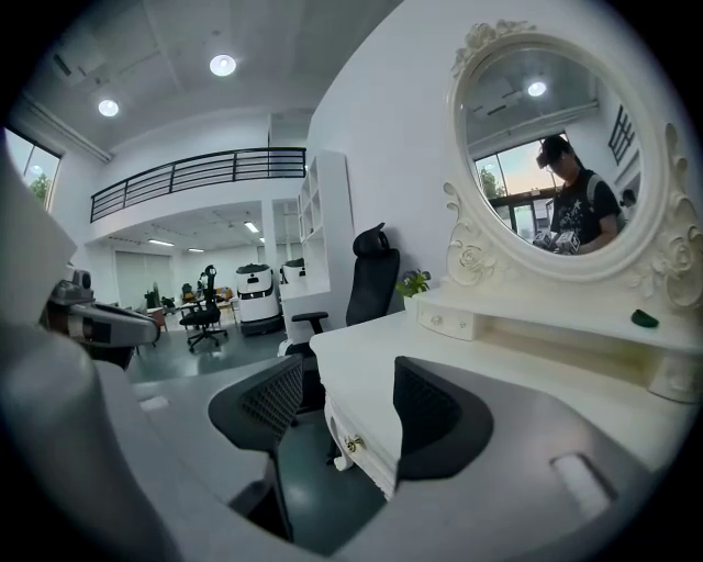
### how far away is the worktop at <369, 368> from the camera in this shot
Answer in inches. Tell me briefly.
The z-distance from the camera to the worktop at <369, 368> is 12.0 in.

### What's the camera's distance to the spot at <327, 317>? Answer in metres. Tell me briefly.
Along the camera's viewing axis, the spot at <327, 317> is 1.198 m out.

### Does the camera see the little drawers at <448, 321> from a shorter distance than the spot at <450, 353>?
No.

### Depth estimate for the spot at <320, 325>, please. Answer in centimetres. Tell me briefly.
The depth of the spot at <320, 325> is 110.3 cm.

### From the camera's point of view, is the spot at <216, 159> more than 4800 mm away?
No.

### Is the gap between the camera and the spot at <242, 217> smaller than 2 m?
No.

